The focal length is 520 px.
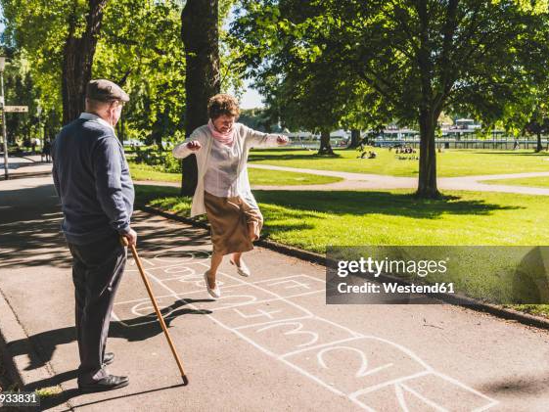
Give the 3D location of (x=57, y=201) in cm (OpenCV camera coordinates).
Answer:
(-669, -15, 1609)

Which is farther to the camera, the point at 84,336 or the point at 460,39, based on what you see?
the point at 460,39

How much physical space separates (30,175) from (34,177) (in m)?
1.34

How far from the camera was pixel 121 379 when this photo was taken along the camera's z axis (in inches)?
158

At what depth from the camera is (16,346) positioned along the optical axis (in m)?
4.74

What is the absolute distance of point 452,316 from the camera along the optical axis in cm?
550

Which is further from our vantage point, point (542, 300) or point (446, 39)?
point (446, 39)

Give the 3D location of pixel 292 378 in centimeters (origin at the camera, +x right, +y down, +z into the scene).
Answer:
(14, 136, 412)

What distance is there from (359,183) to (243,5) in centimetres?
1212

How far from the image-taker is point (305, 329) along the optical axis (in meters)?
5.16

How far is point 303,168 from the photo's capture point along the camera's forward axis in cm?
3557

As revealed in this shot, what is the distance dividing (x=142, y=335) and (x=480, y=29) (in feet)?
55.7

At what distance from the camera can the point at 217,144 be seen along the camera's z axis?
223 inches

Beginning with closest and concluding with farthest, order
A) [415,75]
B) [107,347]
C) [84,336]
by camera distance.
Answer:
1. [84,336]
2. [107,347]
3. [415,75]

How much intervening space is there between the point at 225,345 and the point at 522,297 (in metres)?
3.33

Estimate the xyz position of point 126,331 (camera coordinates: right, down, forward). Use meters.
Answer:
(-1.47, 1.24, 5.18)

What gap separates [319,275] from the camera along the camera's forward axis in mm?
7206

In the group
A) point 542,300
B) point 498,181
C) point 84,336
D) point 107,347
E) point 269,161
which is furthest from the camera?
point 269,161

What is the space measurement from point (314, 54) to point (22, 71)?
56791mm

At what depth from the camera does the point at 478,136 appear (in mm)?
21680

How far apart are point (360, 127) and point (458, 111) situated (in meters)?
4.42

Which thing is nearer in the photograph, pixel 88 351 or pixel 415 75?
pixel 88 351

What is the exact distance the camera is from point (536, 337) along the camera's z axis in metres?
4.93
